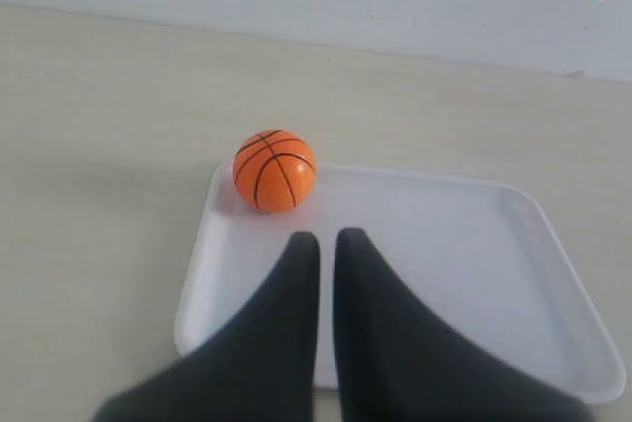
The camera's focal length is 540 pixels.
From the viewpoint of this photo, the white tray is 37.7 cm away.
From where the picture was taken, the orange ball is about 36.9 cm away.
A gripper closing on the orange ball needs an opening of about 5.8 cm.
